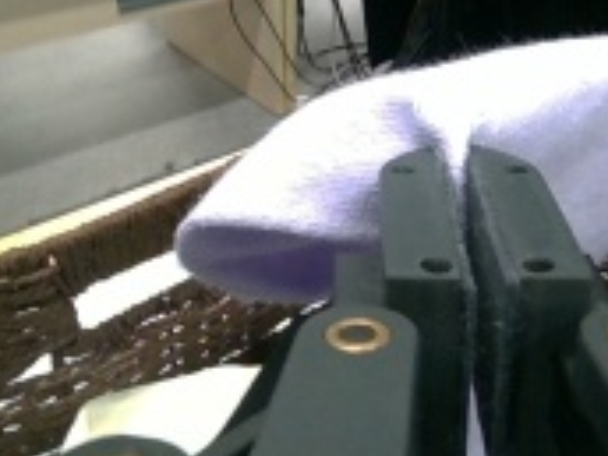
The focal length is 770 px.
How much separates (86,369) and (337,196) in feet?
0.782

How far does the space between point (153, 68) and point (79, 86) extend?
0.649 ft

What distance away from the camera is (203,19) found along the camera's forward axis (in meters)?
1.970

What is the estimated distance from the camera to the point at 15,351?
0.311 m

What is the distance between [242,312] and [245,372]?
3.0 cm

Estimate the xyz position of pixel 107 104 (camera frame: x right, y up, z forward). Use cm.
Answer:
(-47.9, 30.9, 192.5)

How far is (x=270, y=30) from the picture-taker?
5.665 ft

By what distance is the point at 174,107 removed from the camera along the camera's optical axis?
6.268 feet

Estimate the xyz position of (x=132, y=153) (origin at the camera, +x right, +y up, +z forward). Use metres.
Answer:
(-0.377, 0.169, 1.742)

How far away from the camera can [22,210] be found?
1572mm

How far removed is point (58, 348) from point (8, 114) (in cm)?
170.8

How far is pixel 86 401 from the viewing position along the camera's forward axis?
0.338 metres

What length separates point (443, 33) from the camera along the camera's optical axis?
5.193ft

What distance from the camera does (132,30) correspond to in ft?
7.526

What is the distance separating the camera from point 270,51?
178.3cm

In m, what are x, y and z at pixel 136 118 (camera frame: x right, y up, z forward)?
(-0.398, 0.266, 1.869)
